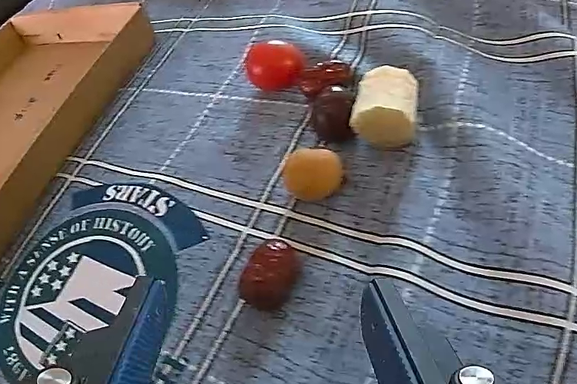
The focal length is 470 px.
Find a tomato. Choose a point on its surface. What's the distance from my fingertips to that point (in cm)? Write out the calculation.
Where the fingertips would meet: pixel (264, 295), depth ≈ 12.9 cm
Tomato: pixel (276, 61), depth ≈ 27.5 cm
Forward = object depth - fingertip depth = 27.5 - 12.9 = 14.6 cm
Right of the fingertips ≈ 0.8 cm
Down from the fingertips ≈ -9.8 cm
Total distance = √(forward² + right² + down²) = √(14.6² + 0.8² + (-9.8)²) = 17.6 cm
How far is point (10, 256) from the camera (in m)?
0.27
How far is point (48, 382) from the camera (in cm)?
7.2
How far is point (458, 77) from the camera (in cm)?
23.4
